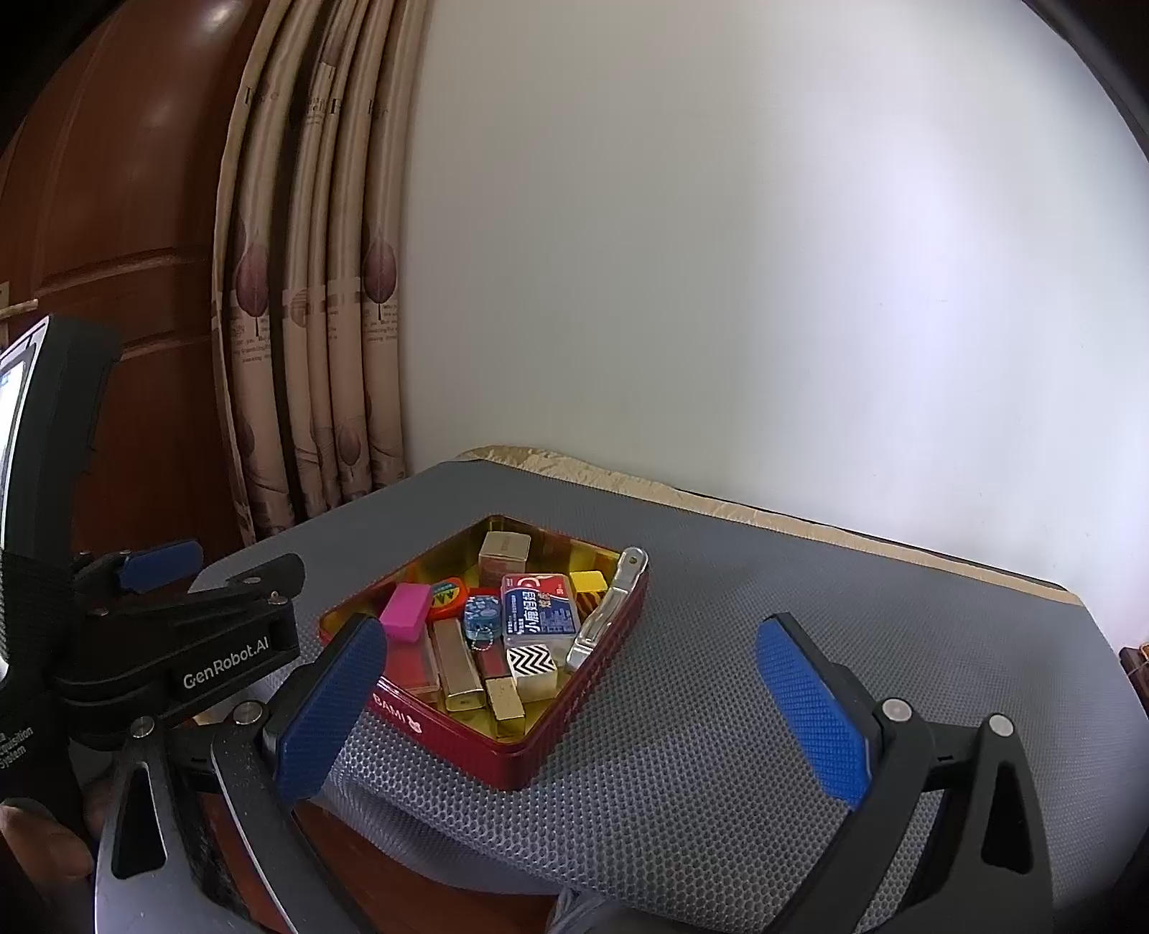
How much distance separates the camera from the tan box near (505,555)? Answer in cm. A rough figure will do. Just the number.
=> 44
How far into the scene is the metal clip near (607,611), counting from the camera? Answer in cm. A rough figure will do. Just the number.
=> 36
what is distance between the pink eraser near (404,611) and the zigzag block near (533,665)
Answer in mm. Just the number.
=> 124
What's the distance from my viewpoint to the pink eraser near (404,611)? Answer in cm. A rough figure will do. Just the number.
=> 36
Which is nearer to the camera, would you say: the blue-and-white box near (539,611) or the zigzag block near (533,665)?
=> zigzag block
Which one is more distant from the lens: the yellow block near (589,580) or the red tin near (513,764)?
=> yellow block
